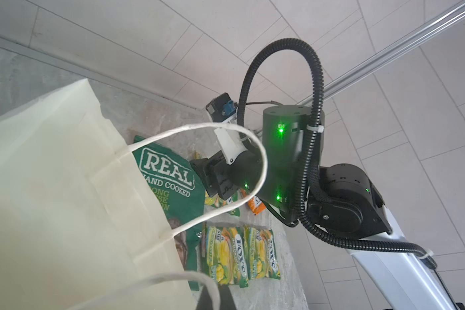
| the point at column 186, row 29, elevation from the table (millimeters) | 176 |
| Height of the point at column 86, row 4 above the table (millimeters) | 115 |
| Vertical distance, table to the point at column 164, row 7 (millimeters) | 185 |
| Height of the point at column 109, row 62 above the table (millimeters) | 25 |
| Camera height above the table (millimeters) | 395 |
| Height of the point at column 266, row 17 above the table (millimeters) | 296 |
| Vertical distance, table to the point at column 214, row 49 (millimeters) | 174 |
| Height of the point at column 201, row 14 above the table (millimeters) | 216 |
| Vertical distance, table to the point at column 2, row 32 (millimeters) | 0 |
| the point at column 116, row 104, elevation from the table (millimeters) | 0 |
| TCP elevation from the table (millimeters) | 318 |
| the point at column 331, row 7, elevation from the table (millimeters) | 401 |
